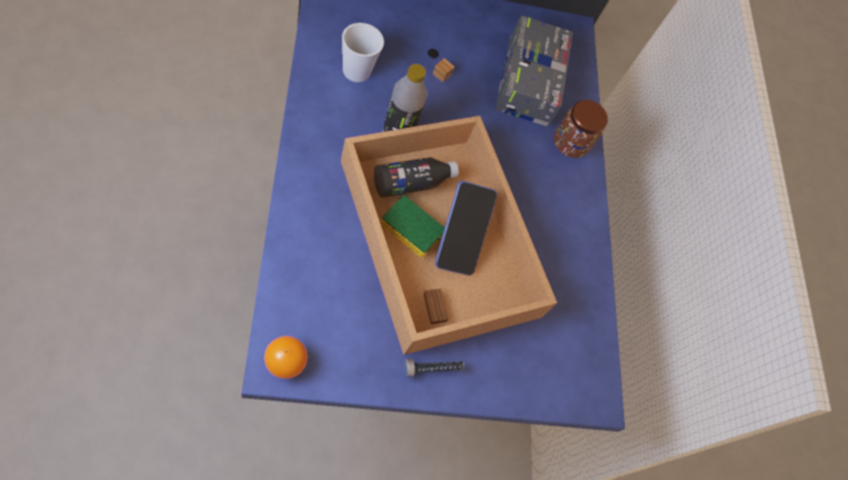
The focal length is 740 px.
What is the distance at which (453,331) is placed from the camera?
1.18 m

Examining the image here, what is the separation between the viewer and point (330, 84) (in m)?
1.42

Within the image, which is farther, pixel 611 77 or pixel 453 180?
pixel 611 77

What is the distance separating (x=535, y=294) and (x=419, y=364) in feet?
0.80

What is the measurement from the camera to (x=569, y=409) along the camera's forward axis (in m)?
1.24

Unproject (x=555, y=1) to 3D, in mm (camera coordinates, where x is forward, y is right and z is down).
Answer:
(1600, 286, -519)

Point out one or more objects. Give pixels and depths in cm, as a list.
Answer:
- phone (465, 228): 127.3 cm
- bottle (407, 100): 126.5 cm

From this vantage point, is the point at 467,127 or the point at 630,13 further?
the point at 630,13

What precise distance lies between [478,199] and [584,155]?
310 millimetres

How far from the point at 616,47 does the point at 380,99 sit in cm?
178.3

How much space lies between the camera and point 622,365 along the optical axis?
1.65 meters

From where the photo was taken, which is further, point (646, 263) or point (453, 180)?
point (646, 263)

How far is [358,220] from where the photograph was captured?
1304mm

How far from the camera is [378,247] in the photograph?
122.4 cm

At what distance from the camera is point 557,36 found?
1.49 m

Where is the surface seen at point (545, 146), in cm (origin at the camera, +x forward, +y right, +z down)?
(146.0, 24.1, -18.6)

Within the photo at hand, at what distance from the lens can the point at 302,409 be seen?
206.6 cm

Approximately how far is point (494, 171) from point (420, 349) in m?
0.35
